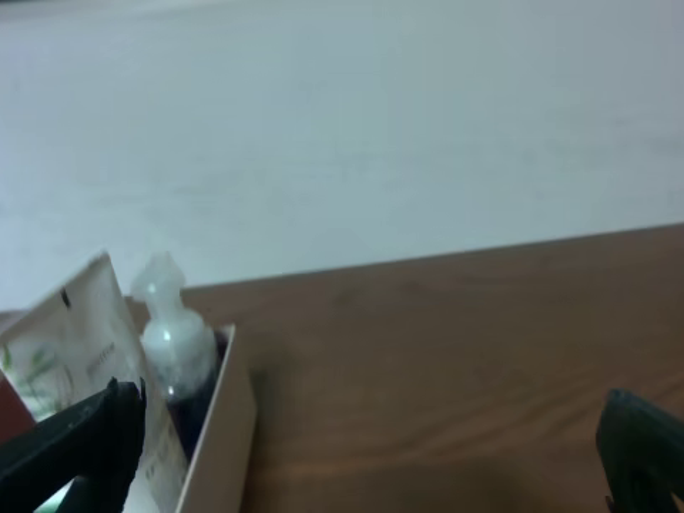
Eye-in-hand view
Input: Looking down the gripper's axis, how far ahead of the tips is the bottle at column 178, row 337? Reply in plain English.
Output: 18.9cm along the approach axis.
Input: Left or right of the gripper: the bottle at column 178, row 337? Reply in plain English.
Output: Pretty sure it's left.
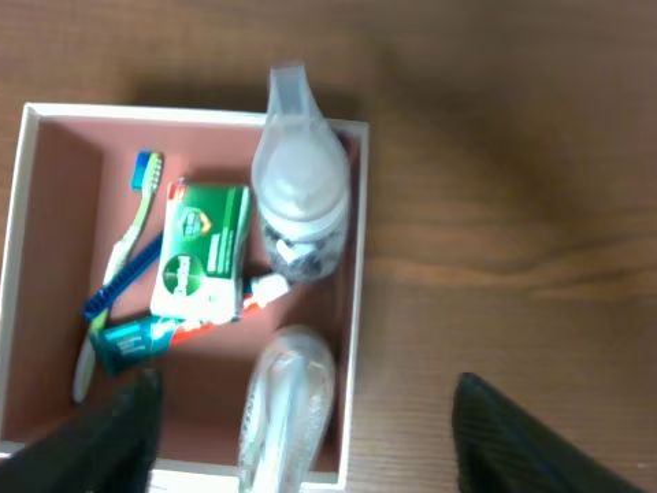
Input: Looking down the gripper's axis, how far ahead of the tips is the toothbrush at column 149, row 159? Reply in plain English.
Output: 24.4cm along the approach axis.
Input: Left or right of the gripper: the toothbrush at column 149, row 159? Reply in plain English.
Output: Pretty sure it's left.
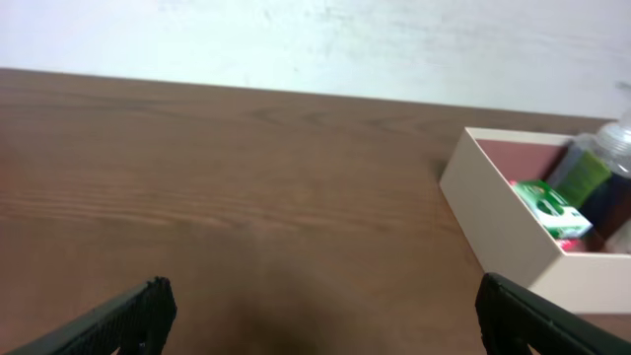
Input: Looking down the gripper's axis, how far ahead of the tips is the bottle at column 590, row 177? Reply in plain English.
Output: 25.7cm along the approach axis.
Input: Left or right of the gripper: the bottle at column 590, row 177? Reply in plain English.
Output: Pretty sure it's right.
